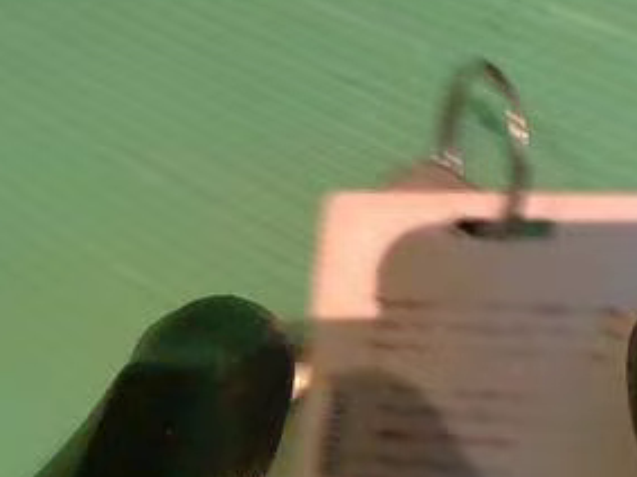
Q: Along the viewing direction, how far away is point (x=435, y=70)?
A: Roughly 0.138m.
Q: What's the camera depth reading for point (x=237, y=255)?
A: Roughly 0.136m.
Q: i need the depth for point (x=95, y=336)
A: Roughly 0.138m.
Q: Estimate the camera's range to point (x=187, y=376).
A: Roughly 0.080m.
